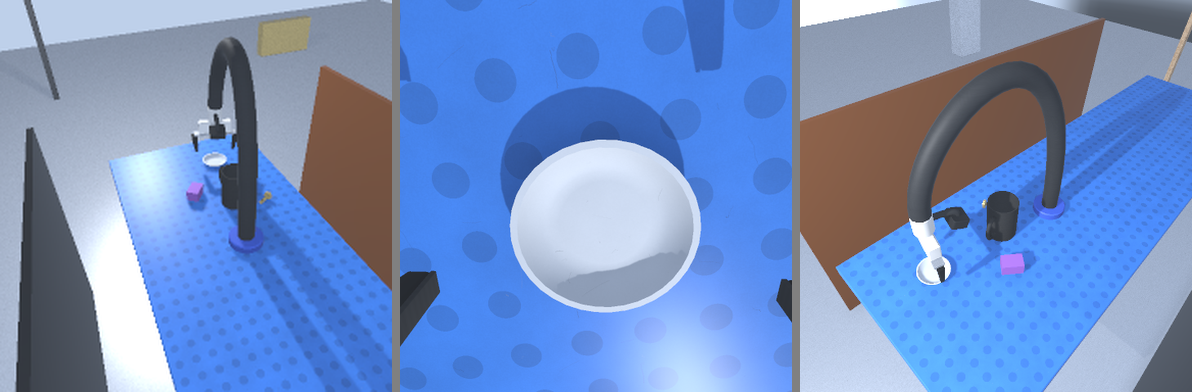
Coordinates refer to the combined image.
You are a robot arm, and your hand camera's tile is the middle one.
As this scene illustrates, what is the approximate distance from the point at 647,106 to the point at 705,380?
5.98 inches

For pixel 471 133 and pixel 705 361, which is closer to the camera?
pixel 471 133

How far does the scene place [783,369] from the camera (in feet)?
0.60

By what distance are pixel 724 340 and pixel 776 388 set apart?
47 mm

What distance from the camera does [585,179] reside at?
0.14 metres

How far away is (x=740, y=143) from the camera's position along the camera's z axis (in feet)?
0.47

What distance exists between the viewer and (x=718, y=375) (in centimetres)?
18.5

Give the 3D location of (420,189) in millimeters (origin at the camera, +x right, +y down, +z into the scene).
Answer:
(-79, -3, 150)

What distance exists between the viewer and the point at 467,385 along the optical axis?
0.624 ft

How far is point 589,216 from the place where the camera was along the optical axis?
149mm

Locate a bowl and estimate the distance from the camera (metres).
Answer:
(605,225), 0.151 metres

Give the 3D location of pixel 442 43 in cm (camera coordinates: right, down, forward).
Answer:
(-5.9, -5.9, 13.0)

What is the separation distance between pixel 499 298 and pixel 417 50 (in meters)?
0.12

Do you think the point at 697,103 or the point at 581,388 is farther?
the point at 581,388

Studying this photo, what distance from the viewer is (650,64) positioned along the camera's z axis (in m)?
0.13

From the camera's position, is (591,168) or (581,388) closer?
(591,168)

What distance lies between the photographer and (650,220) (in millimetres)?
150

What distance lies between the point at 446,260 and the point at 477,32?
103 millimetres
